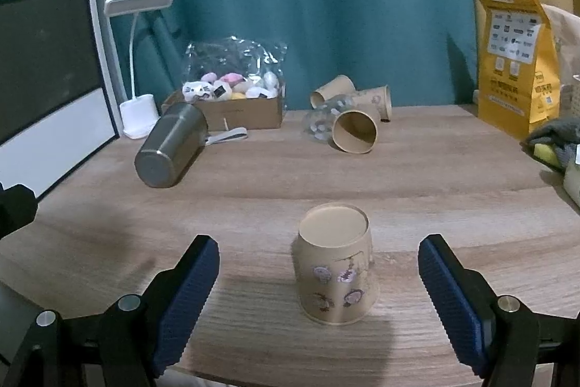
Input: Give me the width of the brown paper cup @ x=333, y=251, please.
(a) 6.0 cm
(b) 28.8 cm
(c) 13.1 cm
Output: a
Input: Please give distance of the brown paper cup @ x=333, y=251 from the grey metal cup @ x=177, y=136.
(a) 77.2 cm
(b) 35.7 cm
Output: b
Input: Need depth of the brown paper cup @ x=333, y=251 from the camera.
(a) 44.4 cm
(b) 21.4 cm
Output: b
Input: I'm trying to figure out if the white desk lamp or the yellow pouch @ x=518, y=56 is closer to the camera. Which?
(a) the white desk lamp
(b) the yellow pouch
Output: b
